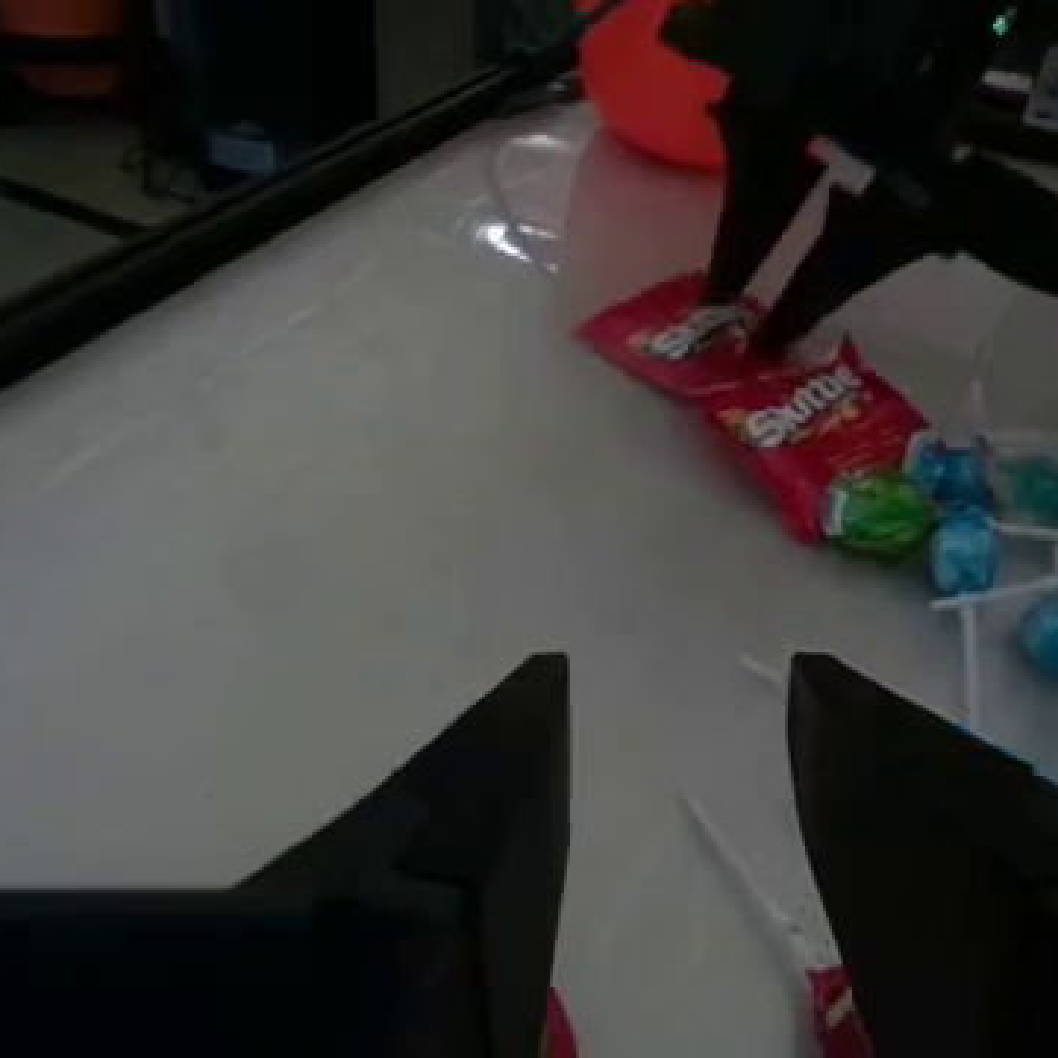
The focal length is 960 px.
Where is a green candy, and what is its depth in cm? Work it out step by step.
Location: (877, 509)
Edges: (827, 496), (932, 531)
Span in pixels = √((932 − 827)² + (531 − 496)²) = 111 px
True span ≈ 3.4 cm
Depth = focal length × true span ÷ span in pixels = 960 × 3.4 ÷ 111 = 29.4 cm
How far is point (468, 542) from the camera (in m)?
0.288
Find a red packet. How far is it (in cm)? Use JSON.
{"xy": [818, 424], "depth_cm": 32.4}
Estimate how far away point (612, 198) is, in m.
0.481
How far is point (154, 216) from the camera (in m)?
2.180
